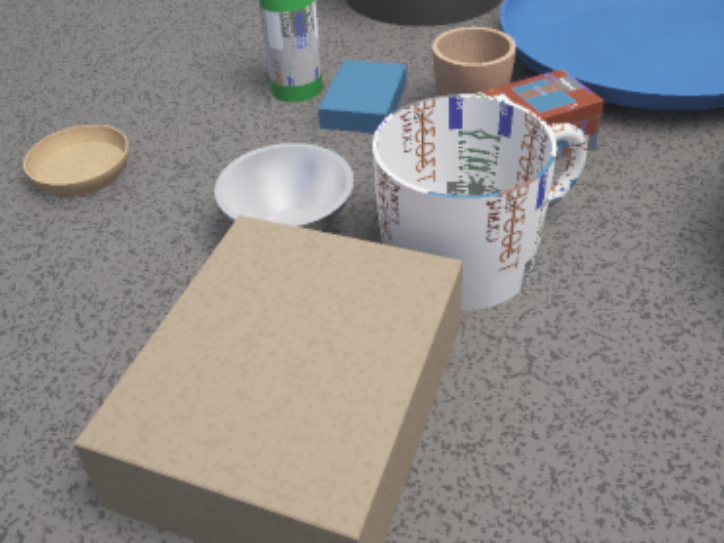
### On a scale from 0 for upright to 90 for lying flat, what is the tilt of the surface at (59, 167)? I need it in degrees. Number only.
90

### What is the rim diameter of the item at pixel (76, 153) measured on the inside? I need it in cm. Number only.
7

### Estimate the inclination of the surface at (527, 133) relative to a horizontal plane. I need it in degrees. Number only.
89

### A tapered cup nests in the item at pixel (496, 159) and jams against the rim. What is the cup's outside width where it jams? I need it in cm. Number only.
9

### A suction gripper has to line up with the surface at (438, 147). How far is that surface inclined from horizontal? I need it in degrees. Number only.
87

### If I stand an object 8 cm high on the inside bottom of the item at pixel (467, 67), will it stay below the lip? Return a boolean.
false

